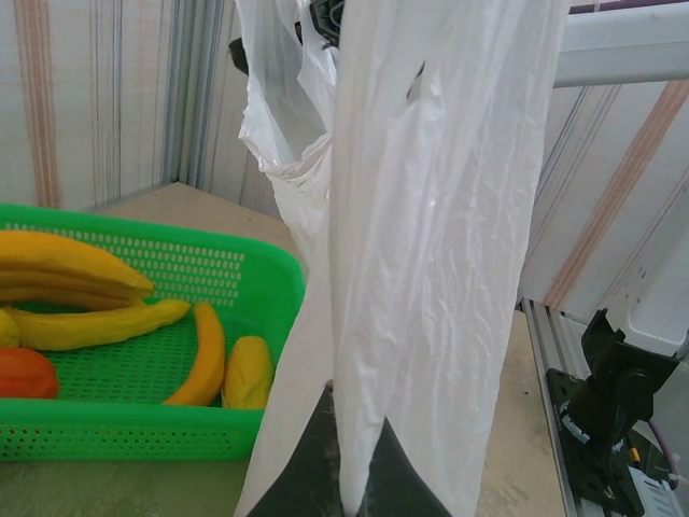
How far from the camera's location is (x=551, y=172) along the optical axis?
2.284ft

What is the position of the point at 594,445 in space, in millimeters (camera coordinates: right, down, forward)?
(288, 214, 469)

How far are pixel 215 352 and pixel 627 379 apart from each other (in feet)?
1.358

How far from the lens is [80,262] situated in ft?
1.271

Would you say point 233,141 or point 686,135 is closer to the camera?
point 686,135

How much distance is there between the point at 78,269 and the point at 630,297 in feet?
1.786

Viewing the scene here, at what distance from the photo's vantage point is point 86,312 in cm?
45.0

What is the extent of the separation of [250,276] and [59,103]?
37.3cm

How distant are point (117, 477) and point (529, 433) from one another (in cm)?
42.7

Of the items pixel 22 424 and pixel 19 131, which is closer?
pixel 22 424

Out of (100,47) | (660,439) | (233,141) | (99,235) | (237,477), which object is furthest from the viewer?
(233,141)

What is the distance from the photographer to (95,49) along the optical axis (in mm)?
597

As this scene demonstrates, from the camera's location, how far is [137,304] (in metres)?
0.449

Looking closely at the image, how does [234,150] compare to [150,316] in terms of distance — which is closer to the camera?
[150,316]

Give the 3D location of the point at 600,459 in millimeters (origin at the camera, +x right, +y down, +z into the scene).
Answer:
(287, 225, 458)

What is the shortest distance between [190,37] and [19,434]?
69.9cm

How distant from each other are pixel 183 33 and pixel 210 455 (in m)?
0.711

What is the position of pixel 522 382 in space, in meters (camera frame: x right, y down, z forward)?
(0.247, 0.172, 0.565)

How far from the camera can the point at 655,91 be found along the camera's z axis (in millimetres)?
615

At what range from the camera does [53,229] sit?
0.440 m

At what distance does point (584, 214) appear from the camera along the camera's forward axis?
0.708m

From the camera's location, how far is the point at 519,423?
0.495 metres

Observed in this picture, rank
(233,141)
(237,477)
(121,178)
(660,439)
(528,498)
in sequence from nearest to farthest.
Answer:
(237,477)
(528,498)
(660,439)
(121,178)
(233,141)
